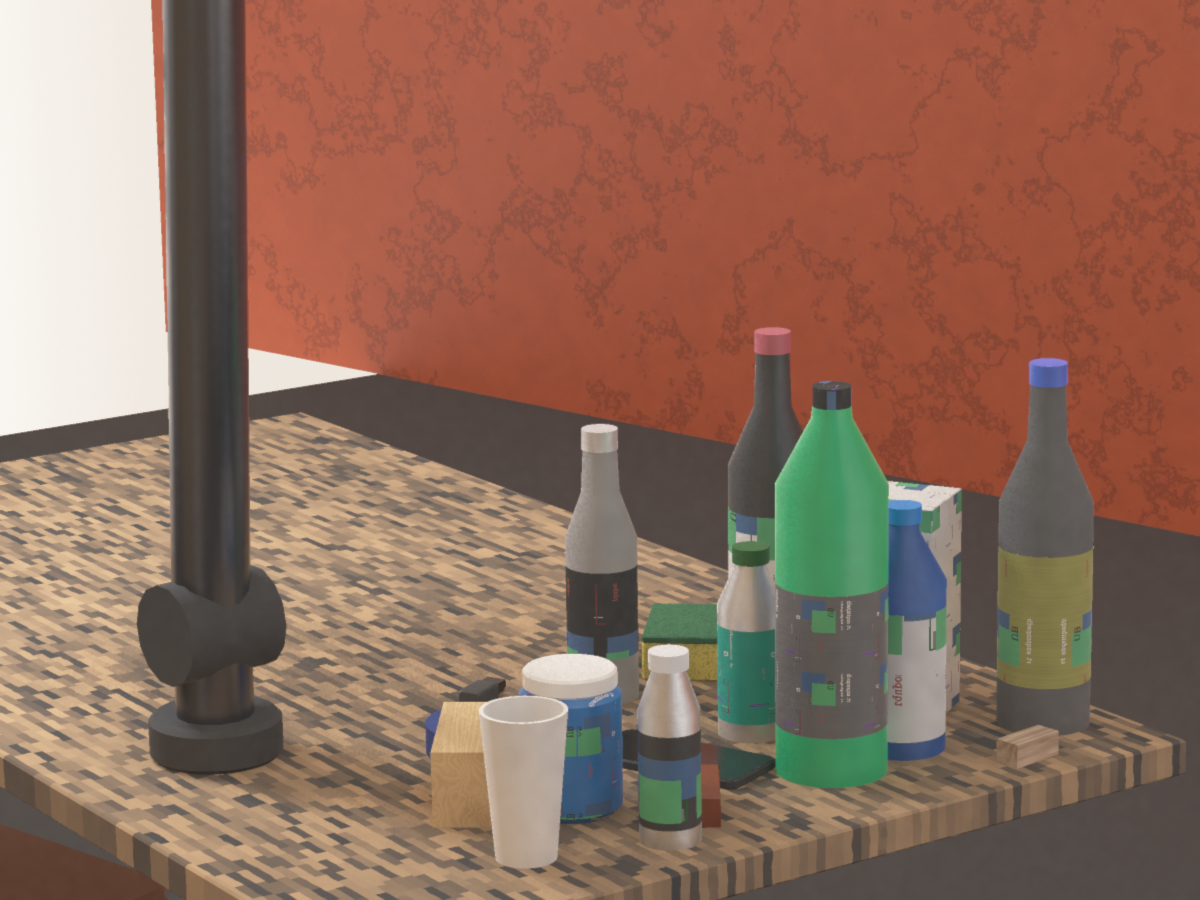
How much distance separates the camera from the block located at (1027, 746)? (Unit: m) Roughly is fine. Answer in a sentence.
Answer: The image puts the block located at (1027, 746) at a depth of 2.9 m.
Work out how far the point at (1062, 663) is from the camera's viewpoint. (Unit: m) Roughly is fine. Answer in a sentence.
Answer: Measured from the camera, the point at (1062, 663) is 3.0 m away.
Work out how far the bottle located at (831, 602) is from the camera's viewpoint. (Unit: m) Roughly is fine. Answer in a sentence.
Answer: The z-distance from the camera to the bottle located at (831, 602) is 2.8 m.
Length of the straight line joining the block located at (1027, 746) and the cup located at (524, 776)? (Unit: m) Roughly is fine. Answer in a sentence.
Answer: A string stretched from the block located at (1027, 746) to the cup located at (524, 776) would measure 0.5 m.
How far away does the cup located at (524, 776) sit from the point where this was shot? (Unit: m) Roughly is fine. Answer in a sentence.
Answer: Along the camera's viewing axis, the cup located at (524, 776) is 2.7 m out.
What's the distance from my viewpoint to the point at (1080, 675)? (Unit: m) Roughly is fine. Answer in a sentence.
Answer: The range from the camera to the point at (1080, 675) is 3.0 m.
Give me the range from the camera to the point at (1125, 430). (Unit: m) Roughly is fine. Answer in a sentence.
Answer: The distance from the camera to the point at (1125, 430) comes out to 6.7 m.
